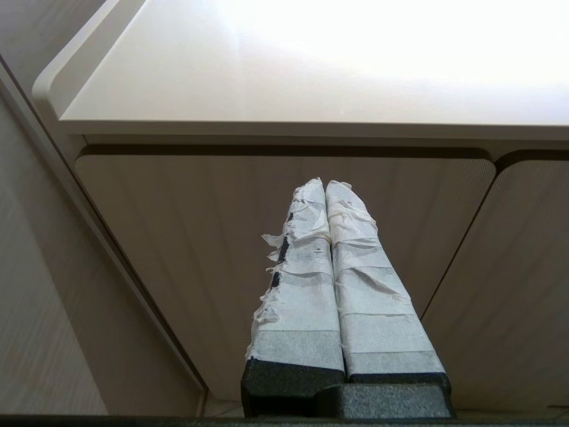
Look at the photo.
camera-to-cabinet @ (279, 196) distance ... 0.364 m.
sensor-to-point (139, 257) distance ... 0.453 m.
viewer distance to point (150, 290) ... 0.508 m.
